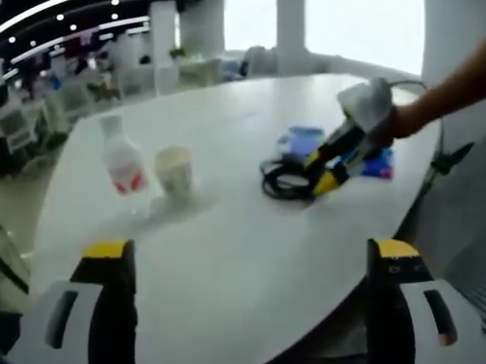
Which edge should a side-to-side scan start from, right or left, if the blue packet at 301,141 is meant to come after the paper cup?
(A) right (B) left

B

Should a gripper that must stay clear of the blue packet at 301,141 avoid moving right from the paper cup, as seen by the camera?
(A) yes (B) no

A

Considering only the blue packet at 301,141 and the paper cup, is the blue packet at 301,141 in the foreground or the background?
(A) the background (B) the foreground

A

